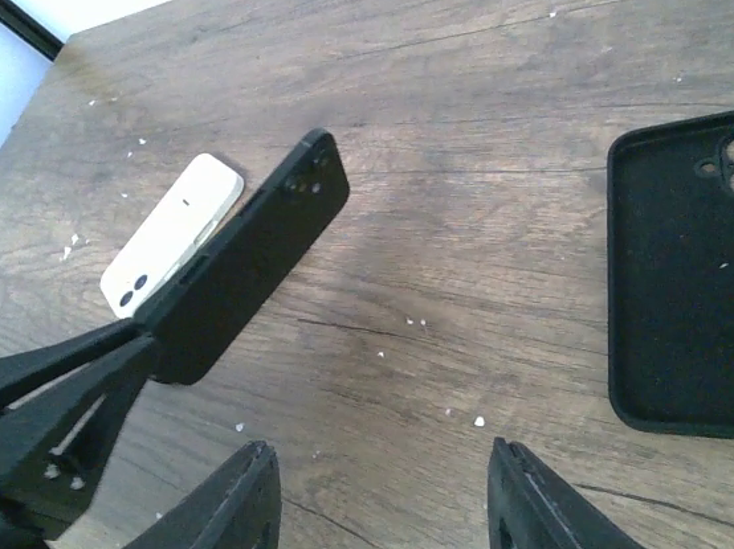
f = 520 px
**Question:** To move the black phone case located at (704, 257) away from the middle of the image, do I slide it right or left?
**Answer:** right

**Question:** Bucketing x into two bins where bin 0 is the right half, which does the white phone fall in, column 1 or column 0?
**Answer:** column 1

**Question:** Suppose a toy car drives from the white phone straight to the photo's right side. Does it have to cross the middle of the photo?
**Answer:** yes

